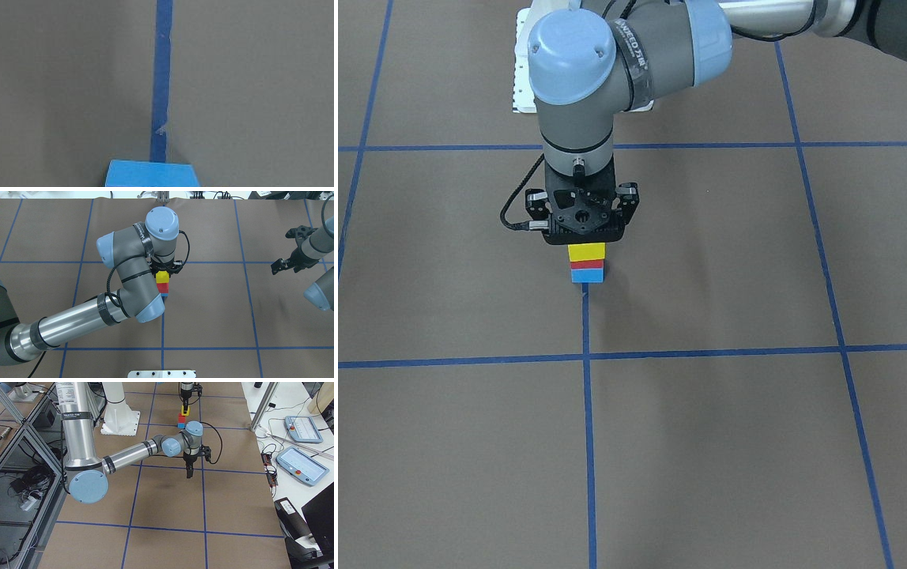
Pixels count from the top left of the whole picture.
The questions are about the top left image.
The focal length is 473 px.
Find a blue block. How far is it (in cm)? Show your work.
Pixel: (153, 173)
Endpoints: (106, 175), (194, 174)
Apparent span = sqrt((194 - 106)^2 + (175 - 174)^2) = 88 px
True span: about 5.0 cm
Depth = focal length * true span / apparent span = 473 * 5.0 / 88 = 26.9 cm
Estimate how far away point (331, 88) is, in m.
0.29
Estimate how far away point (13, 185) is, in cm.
29.0
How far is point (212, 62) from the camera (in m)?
0.29
